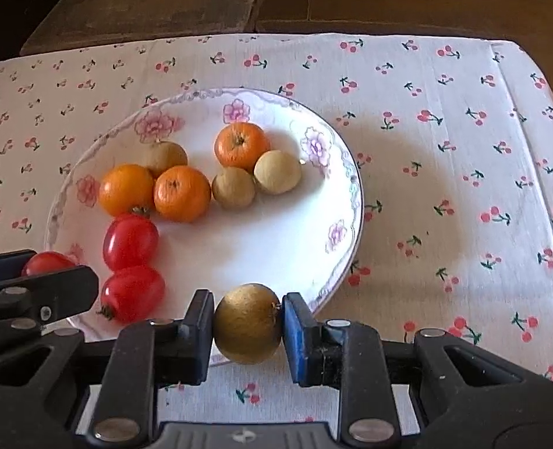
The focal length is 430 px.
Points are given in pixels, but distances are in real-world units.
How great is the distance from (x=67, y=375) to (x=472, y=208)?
24.3 centimetres

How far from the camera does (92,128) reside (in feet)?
1.097

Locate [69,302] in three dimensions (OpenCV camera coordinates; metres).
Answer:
(-0.078, 0.031, 0.151)

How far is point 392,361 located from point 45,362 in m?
0.072

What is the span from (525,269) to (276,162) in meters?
0.161

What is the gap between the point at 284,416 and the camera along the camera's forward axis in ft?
0.675

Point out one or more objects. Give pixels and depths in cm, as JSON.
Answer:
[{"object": "cloth-covered table", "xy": [472, 158], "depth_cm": 26.9}, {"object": "brown fruit", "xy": [247, 324], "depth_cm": 13.5}, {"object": "plate", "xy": [347, 175], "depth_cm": 23.7}]

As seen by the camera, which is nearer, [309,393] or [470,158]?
[309,393]

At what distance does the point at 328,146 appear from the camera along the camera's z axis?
252mm

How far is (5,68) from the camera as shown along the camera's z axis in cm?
40.6

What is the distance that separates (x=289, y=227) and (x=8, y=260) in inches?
6.07

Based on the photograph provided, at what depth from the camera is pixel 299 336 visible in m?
0.111

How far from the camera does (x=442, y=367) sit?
78mm

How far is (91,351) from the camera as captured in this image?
85 mm

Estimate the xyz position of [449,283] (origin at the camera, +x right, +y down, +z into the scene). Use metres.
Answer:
(0.097, 0.034, 0.229)

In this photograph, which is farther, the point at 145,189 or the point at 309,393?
the point at 145,189

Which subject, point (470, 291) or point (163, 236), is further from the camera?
point (163, 236)

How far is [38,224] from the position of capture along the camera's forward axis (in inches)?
11.17
